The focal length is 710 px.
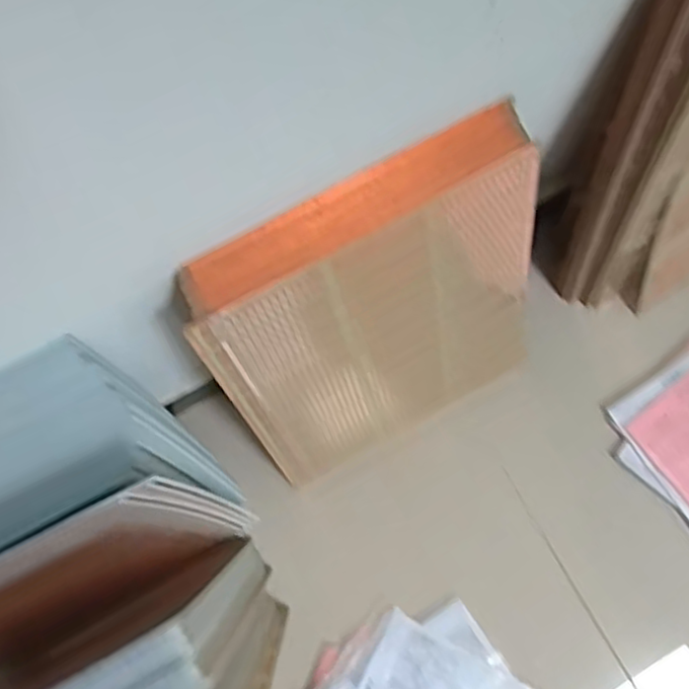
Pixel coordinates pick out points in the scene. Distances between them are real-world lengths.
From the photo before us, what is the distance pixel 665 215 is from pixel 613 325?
20.6cm

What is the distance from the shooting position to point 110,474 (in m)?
0.573

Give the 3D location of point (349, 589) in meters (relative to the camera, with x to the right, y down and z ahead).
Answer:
(0.007, 0.327, 0.939)

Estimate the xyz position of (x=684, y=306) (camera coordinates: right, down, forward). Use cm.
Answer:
(49.0, -5.5, 101.7)

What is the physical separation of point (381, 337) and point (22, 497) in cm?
36.3

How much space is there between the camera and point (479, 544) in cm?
92.9

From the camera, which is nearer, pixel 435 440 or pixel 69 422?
pixel 69 422

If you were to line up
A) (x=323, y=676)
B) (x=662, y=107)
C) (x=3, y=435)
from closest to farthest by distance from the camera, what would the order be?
(x=3, y=435) → (x=662, y=107) → (x=323, y=676)

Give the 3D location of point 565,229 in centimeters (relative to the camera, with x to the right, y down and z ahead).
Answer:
(28.7, -15.0, 91.7)

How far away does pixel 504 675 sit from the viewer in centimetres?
89.7

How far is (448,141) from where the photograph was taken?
60.8cm

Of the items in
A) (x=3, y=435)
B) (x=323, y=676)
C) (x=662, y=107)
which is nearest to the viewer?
(x=3, y=435)

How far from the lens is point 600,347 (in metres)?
0.995

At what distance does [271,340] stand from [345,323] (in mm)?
74

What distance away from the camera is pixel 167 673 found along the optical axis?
0.453 m

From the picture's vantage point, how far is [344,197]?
23.92 inches

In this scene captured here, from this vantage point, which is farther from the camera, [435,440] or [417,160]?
[435,440]

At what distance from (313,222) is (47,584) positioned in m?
0.421

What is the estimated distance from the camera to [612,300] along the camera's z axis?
3.329 feet

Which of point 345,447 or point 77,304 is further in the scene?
point 345,447

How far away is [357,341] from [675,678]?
2.336ft

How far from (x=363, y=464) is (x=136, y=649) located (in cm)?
53.5

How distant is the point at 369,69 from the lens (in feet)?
2.054
